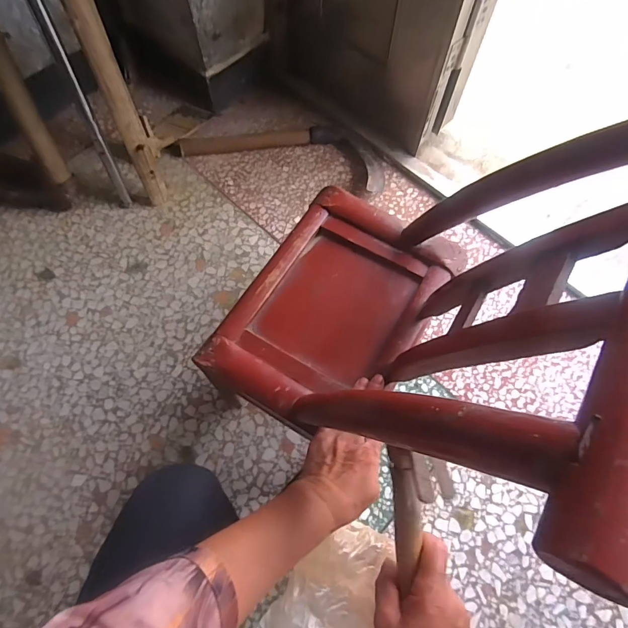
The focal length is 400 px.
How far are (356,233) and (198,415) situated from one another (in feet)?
1.392

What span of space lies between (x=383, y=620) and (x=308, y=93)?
1097mm

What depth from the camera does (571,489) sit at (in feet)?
0.559

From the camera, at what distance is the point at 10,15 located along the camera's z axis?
34.76 inches

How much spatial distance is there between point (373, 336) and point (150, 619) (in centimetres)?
39.1

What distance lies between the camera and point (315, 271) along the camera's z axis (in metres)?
0.574

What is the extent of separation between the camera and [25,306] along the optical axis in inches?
31.75

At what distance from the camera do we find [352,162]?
95.1 cm

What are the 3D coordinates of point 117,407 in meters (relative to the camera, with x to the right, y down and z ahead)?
(-0.355, 0.169, 0.717)

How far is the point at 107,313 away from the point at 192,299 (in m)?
0.170

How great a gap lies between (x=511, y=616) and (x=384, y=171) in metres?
0.869

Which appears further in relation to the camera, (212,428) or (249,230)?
(249,230)

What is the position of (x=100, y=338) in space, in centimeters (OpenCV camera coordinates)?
(-41.6, 4.8, 77.5)

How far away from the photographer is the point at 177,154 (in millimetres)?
960

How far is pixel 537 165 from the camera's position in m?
0.398

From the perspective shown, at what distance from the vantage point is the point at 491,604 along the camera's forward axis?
0.604 metres

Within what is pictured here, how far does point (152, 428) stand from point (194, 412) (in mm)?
76

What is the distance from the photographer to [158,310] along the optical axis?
0.801 meters

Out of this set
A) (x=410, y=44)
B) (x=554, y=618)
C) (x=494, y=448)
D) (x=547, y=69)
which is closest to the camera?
(x=494, y=448)

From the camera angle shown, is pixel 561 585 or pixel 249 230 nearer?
pixel 561 585

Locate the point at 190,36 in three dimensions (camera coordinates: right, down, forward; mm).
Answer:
(-273, -613, 877)

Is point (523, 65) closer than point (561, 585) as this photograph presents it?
No

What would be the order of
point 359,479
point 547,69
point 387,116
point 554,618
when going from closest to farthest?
point 359,479, point 554,618, point 387,116, point 547,69
